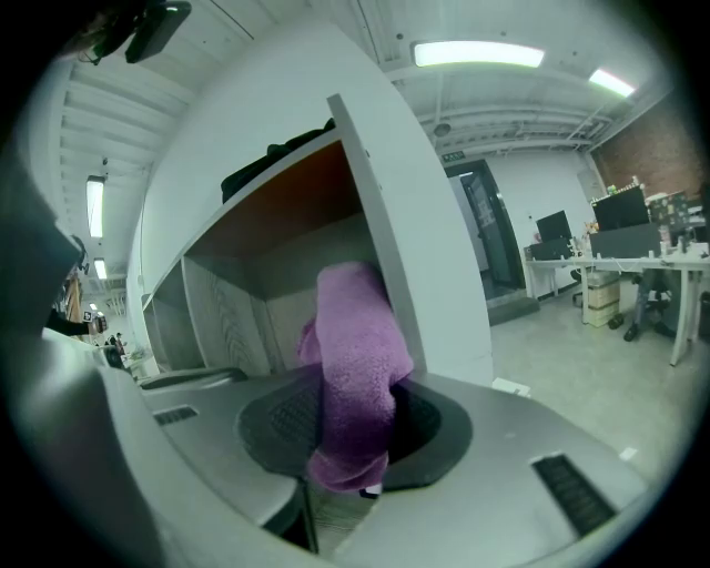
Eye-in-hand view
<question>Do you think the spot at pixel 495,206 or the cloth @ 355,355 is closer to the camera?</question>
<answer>cloth @ 355,355</answer>
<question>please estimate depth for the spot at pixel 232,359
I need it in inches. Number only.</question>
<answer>7.8</answer>
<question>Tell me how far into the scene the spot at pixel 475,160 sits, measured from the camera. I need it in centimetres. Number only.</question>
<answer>221.6</answer>
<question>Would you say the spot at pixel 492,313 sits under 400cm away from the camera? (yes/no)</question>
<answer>Yes.</answer>
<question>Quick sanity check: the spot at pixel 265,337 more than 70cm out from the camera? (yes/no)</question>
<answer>No.</answer>
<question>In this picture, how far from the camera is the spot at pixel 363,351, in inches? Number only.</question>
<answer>3.1</answer>
